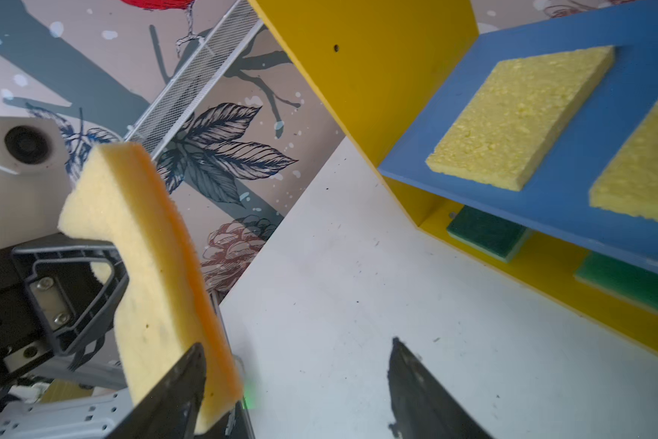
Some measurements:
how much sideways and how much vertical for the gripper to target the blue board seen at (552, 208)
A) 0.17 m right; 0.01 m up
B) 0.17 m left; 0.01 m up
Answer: A
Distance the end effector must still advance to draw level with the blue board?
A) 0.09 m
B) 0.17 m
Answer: A
